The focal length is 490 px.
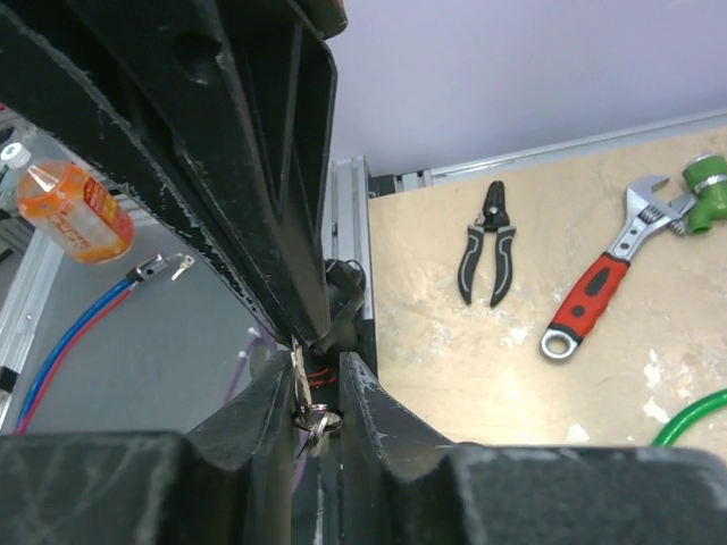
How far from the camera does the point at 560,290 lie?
538 mm

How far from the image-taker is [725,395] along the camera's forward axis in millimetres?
440

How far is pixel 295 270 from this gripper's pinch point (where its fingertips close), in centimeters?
4.0

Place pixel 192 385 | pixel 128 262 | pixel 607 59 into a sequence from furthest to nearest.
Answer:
1. pixel 128 262
2. pixel 607 59
3. pixel 192 385

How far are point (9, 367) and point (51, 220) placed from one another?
21.9 centimetres

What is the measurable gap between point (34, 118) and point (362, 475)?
3.40 inches

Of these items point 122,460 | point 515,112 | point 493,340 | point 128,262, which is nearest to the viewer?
point 122,460

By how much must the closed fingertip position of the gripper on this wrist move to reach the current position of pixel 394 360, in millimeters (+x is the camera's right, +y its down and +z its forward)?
(46, 67, 391)

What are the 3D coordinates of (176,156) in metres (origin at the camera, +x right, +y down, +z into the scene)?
(-0.038, -0.024, 0.097)

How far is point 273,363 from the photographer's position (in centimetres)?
12.4

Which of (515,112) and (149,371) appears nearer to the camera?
(149,371)

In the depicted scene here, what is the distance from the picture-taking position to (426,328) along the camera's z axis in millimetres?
551

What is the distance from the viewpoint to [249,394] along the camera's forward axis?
99 mm

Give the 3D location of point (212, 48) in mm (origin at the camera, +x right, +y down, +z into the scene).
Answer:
(-26, -38, 82)

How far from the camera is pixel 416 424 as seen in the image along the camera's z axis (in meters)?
0.090

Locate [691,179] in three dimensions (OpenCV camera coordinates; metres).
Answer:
(0.347, -0.098, 0.549)

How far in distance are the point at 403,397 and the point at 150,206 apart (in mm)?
442

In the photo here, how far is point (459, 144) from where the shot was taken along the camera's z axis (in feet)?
2.308

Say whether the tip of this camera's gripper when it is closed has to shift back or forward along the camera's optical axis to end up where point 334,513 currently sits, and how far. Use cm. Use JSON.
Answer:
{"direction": "forward", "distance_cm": 31.3}

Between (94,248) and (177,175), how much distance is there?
683 mm

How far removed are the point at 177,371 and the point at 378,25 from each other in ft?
1.544

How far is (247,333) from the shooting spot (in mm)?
594

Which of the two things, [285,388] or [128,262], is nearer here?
[285,388]

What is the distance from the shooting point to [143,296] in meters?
0.669

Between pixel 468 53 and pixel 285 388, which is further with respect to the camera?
pixel 468 53

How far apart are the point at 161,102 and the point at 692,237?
0.587 metres

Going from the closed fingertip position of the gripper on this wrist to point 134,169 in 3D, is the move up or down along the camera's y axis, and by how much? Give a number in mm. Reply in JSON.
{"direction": "up", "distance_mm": 49}
